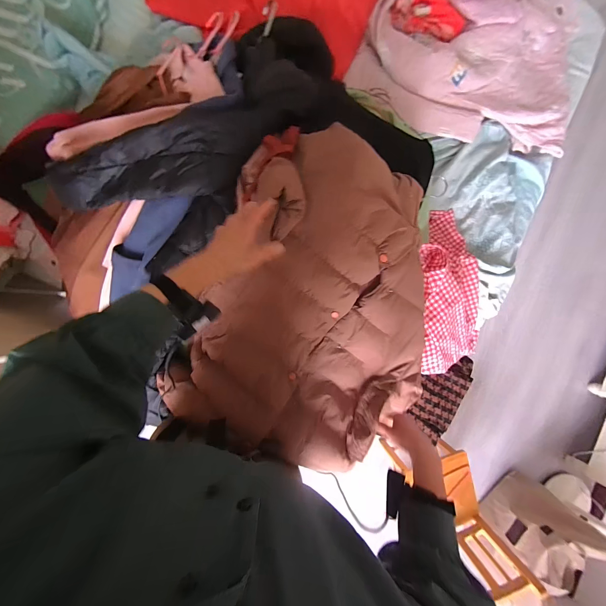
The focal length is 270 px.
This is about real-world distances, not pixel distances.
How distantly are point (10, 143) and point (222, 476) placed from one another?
1.057 metres

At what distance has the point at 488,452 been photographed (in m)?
1.406

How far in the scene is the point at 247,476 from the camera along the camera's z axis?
0.285 meters

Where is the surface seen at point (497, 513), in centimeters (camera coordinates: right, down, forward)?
(99.1, 107.7, 136.4)

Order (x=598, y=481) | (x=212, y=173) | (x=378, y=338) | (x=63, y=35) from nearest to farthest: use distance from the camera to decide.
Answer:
(x=212, y=173), (x=378, y=338), (x=63, y=35), (x=598, y=481)

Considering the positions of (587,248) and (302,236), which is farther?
(587,248)

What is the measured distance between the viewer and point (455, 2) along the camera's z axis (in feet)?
2.728

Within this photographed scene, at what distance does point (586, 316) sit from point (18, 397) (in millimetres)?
2170

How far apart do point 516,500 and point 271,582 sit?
159.3cm

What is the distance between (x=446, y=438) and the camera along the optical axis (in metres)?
1.511

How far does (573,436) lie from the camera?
1416 millimetres

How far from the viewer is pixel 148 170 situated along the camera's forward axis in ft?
1.894

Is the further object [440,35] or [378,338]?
[440,35]

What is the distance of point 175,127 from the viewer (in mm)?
558

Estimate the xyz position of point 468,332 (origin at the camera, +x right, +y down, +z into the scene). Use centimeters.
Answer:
(55.3, 10.0, 89.5)

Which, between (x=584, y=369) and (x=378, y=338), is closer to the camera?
(x=378, y=338)

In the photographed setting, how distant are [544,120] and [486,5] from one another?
16.07 inches

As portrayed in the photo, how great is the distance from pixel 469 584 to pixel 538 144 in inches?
48.81

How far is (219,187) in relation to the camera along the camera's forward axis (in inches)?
22.38

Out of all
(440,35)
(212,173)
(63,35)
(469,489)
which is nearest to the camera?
(212,173)

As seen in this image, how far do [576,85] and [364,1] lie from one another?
0.852 meters

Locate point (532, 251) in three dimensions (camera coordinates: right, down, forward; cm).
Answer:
(129.4, -29.3, 150.4)

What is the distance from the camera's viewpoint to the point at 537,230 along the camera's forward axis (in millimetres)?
1482
